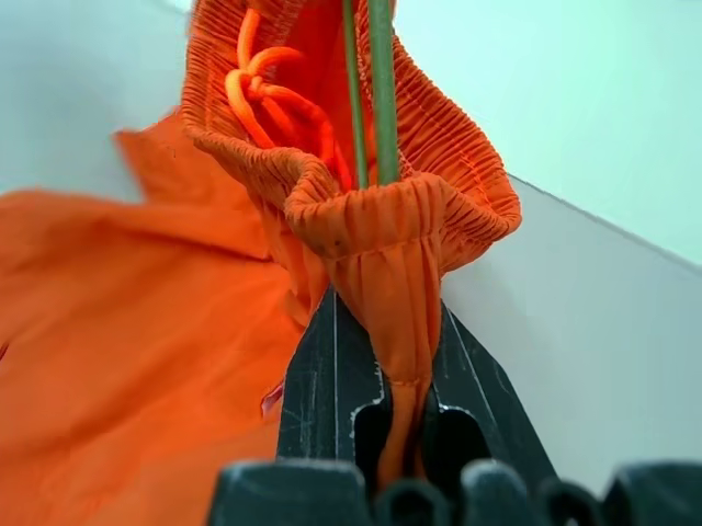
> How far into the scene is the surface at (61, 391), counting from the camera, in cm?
19.3 centimetres
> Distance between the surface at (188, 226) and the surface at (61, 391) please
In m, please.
0.101 metres
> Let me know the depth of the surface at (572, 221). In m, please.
0.338 metres
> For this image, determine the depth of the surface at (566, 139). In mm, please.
396 millimetres
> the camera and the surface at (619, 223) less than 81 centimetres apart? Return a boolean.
true
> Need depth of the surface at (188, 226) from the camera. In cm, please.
24.2 centimetres
